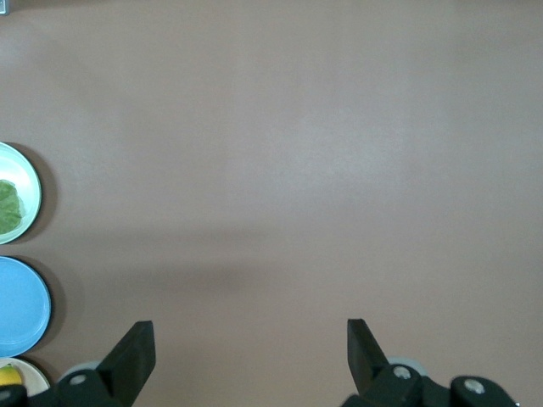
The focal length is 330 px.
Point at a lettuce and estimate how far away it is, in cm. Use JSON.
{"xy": [8, 209], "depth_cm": 61.5}
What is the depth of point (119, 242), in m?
0.632
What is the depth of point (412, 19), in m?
0.588
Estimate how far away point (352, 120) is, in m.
0.607
